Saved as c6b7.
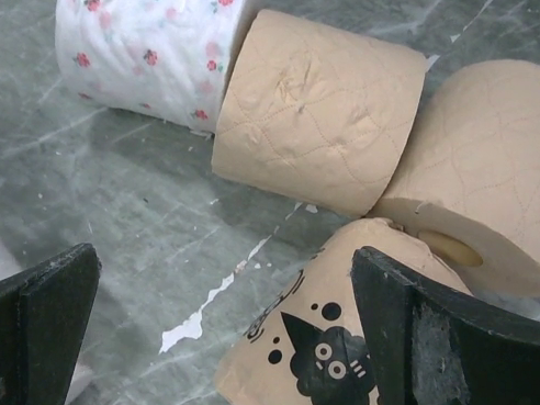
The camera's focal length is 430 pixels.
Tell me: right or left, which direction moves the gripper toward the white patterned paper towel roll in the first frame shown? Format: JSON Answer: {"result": "left"}
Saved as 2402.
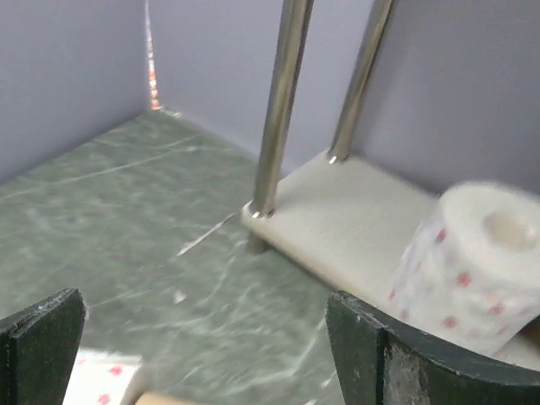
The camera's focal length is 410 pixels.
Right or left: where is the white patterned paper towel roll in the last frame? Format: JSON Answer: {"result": "right"}
